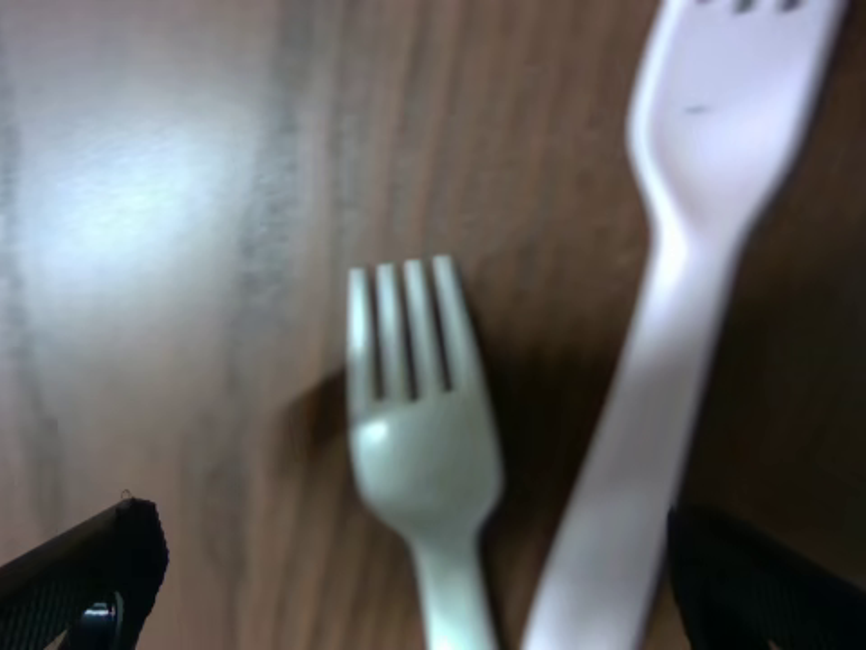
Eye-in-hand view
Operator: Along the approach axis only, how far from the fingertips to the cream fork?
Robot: around 0.021 meters
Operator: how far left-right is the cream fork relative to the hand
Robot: right: 0.004 meters
